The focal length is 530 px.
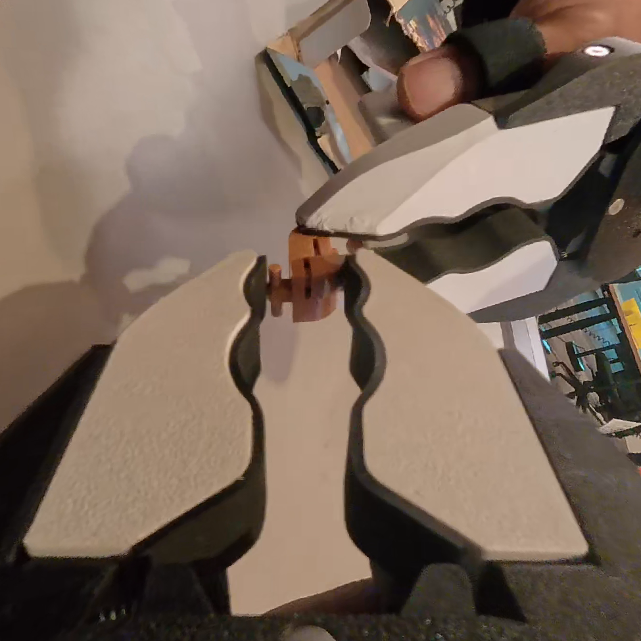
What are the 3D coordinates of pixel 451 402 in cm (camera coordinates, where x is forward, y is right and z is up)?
(8.5, 2.0, -1.3)

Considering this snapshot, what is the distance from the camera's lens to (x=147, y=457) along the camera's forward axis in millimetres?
74

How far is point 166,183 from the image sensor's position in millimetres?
241

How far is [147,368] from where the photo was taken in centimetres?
8.8

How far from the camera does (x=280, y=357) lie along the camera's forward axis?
10.71 inches

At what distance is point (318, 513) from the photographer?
25.9cm

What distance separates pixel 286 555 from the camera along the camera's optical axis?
0.23 meters

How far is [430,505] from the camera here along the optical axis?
0.07 meters

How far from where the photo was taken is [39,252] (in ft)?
0.58

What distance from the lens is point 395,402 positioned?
0.09 metres

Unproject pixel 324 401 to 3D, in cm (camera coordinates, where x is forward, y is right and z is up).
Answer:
(29.2, 0.1, -4.3)

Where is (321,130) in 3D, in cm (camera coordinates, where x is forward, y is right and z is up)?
(36.7, -0.1, 13.5)
